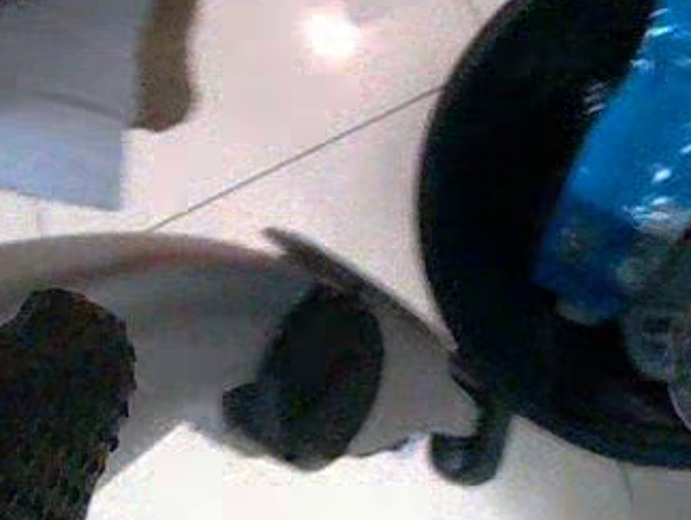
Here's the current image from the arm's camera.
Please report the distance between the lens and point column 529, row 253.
595 millimeters
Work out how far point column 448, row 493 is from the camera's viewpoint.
675 millimeters
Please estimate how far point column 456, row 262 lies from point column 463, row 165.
58 millimeters
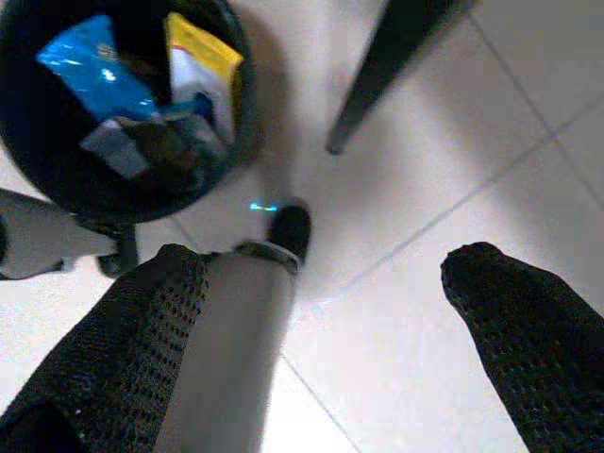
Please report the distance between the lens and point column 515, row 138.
555 millimeters
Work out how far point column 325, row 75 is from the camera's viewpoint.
537 millimeters
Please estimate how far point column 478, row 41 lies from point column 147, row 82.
462 millimeters
